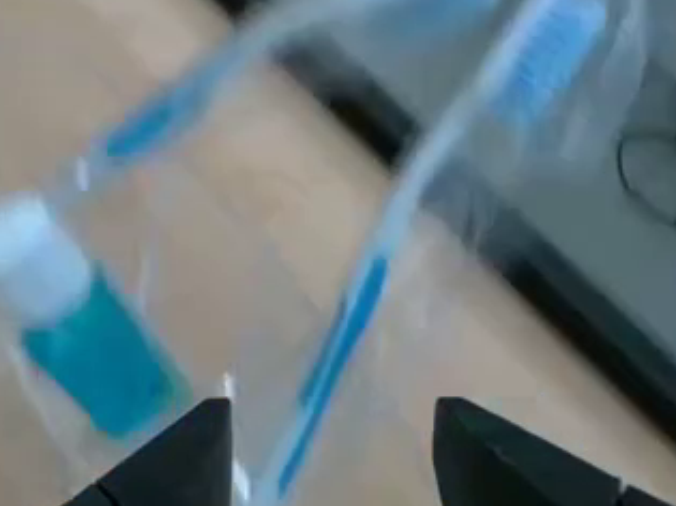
does the point at (297, 116) sit further than 15cm away from the lens
Options: No | Yes
Answer:
Yes
Given the point at (123, 82) and the point at (168, 221), return the one farther from the camera.
Options: the point at (123, 82) | the point at (168, 221)
Answer:
the point at (123, 82)
So how far away from us is the point at (584, 151) in this picture?
Options: 203cm | 110cm
Answer:
203cm
